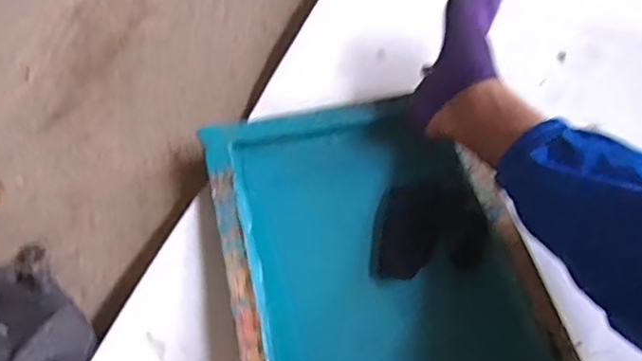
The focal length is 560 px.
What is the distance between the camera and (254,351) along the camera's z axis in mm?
606

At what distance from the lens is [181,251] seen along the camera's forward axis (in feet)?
2.291

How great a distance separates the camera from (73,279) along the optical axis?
0.711 meters

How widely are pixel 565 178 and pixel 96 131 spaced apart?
0.644 metres

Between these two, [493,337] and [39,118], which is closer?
[493,337]

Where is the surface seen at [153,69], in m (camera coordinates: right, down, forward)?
(-0.272, -0.177, 0.903)

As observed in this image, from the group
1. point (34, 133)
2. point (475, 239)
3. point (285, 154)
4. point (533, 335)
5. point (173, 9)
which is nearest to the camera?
point (533, 335)

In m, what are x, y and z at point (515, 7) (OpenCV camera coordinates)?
(0.288, -0.257, 0.862)

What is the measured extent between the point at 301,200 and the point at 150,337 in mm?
255

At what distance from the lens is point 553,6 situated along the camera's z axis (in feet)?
2.790

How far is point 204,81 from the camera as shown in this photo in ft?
2.928

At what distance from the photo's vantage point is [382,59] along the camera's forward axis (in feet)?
2.838

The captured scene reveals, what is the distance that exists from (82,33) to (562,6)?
30.08 inches

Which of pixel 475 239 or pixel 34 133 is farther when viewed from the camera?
pixel 34 133

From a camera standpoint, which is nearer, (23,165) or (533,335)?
(533,335)

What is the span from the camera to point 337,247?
709 mm

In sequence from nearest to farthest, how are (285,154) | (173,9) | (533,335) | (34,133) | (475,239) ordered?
(533,335)
(475,239)
(285,154)
(34,133)
(173,9)

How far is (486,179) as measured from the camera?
28.01 inches

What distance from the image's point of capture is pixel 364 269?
27.40 inches

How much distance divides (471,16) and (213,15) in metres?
0.437

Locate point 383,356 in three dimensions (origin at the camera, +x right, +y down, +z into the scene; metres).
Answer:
(0.072, 0.206, 0.642)

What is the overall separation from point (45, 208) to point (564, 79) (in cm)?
78.6

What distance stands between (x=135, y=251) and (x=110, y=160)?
0.157 m
